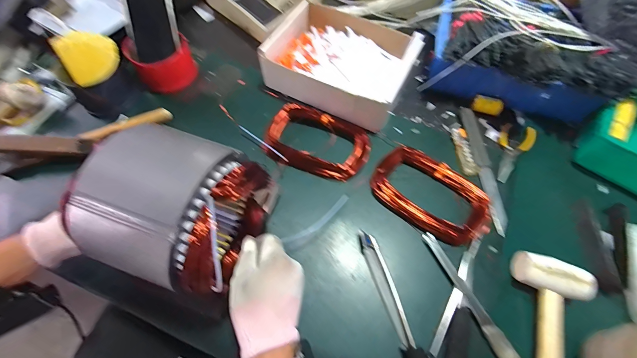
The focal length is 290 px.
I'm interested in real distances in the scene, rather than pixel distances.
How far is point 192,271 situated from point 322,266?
0.21m

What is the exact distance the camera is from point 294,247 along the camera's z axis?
43.1 centimetres

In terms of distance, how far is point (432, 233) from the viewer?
0.44 meters

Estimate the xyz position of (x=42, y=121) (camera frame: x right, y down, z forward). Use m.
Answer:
(-0.493, -0.102, 0.524)

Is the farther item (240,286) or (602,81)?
(602,81)

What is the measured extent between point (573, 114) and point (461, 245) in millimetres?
318

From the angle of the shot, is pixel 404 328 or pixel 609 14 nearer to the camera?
pixel 404 328

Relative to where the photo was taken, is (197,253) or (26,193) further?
(26,193)

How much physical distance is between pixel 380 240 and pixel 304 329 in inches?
6.48

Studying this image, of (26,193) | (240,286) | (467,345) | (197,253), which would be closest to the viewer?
(197,253)

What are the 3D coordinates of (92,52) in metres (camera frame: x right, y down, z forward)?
(-0.359, -0.201, 0.465)

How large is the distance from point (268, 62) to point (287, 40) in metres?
0.08

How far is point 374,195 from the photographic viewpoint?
0.47m

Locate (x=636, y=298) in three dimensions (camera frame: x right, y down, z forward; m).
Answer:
(0.426, 0.160, 0.393)

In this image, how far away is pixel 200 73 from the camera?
579mm

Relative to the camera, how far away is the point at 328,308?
403 mm

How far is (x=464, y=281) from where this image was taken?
408mm

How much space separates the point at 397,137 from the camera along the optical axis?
0.53m

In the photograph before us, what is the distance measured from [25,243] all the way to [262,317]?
0.904 ft

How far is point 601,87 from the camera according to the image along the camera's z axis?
436 mm

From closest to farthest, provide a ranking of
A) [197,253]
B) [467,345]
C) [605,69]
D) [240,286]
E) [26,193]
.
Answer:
[197,253]
[240,286]
[467,345]
[605,69]
[26,193]

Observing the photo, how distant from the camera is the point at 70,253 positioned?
350 millimetres

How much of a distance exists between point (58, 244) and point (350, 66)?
0.50 m
